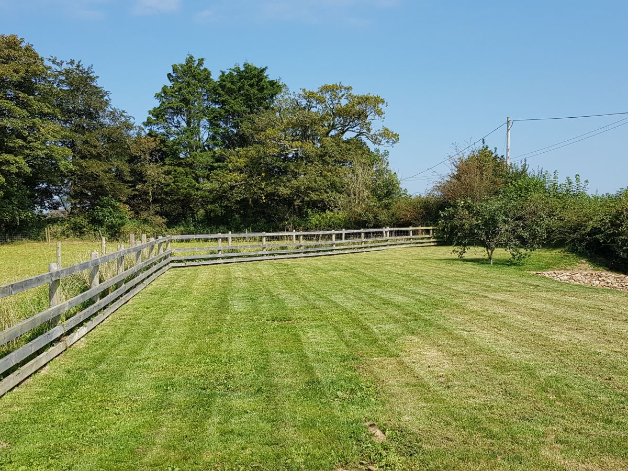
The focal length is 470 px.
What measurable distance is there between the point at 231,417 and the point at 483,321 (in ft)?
15.8

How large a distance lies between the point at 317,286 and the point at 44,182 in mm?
31566

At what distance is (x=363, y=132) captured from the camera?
3937 centimetres

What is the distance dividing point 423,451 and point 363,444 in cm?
43

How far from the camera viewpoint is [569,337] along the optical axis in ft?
21.1

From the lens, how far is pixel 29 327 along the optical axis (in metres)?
4.98

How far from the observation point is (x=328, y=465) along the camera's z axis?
3.17m

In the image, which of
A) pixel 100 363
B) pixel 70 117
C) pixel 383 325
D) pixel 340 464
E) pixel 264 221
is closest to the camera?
pixel 340 464

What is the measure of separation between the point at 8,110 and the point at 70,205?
1071 centimetres

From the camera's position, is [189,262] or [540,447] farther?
[189,262]

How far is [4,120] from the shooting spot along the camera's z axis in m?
27.7

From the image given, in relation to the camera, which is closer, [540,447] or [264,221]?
[540,447]

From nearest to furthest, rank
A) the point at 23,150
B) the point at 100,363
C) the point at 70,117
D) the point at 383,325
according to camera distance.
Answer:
1. the point at 100,363
2. the point at 383,325
3. the point at 23,150
4. the point at 70,117

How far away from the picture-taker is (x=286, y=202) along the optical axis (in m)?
40.5

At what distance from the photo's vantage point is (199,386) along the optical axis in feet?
15.3

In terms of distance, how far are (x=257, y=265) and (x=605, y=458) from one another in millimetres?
14604

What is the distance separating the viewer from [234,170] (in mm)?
40378

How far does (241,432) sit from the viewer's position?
11.9 feet

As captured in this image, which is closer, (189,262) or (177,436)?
(177,436)

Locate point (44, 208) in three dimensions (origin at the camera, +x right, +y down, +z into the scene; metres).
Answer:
(-21.49, -2.15, 36.84)

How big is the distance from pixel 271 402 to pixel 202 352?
1.87 meters

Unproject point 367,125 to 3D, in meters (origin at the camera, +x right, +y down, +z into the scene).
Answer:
(4.47, -9.15, 38.94)

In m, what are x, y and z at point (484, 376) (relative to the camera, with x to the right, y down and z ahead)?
(1.78, 1.47, 4.87)
